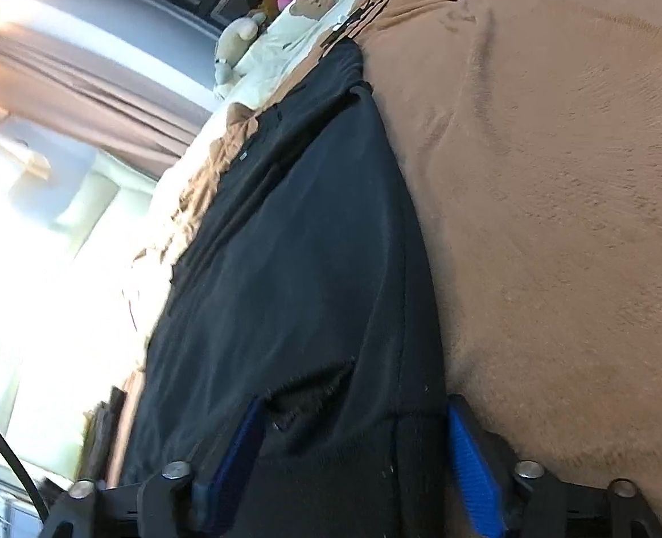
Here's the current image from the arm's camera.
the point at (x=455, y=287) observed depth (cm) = 15.0
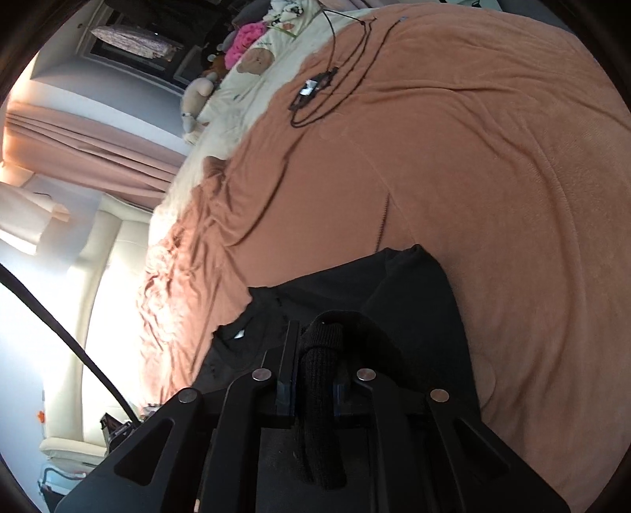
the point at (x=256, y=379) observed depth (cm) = 7.8
